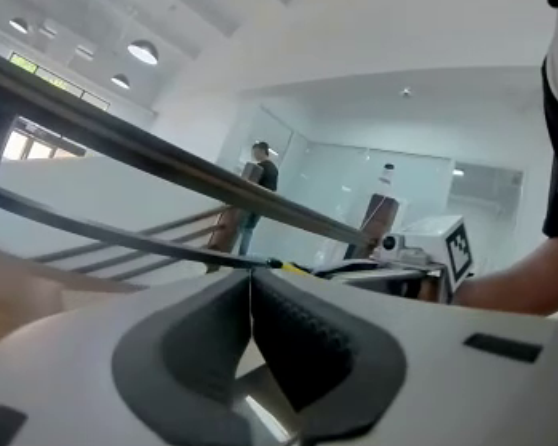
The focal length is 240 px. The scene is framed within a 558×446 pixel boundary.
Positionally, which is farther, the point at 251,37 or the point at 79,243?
the point at 251,37

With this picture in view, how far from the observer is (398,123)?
3.370 m

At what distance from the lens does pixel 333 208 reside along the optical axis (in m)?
4.002

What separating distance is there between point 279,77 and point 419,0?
5.175 feet

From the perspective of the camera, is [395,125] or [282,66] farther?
[395,125]

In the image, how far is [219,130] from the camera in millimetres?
3357

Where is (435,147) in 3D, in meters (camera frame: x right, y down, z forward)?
(2.239, -0.938, 3.017)

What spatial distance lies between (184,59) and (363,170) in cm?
482.6

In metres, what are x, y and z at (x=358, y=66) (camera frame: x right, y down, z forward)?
(0.691, -1.229, 1.645)

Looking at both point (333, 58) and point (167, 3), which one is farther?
point (167, 3)

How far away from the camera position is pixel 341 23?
6.010 feet

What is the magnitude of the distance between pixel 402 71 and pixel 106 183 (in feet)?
8.069

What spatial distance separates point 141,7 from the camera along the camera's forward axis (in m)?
3.025

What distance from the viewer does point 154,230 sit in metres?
1.996

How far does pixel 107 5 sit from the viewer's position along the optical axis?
2924mm

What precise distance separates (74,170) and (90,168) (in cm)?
13.0

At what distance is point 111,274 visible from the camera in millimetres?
1871

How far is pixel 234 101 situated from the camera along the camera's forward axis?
3.283 meters

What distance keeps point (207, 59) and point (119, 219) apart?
3923mm

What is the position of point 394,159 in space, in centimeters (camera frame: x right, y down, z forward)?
(177.0, -89.8, 343.6)

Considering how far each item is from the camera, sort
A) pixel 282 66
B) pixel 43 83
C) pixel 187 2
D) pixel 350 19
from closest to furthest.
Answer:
pixel 43 83
pixel 350 19
pixel 282 66
pixel 187 2

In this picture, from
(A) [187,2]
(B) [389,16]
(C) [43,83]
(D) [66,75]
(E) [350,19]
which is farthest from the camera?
(D) [66,75]

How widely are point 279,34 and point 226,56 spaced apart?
134.8 centimetres
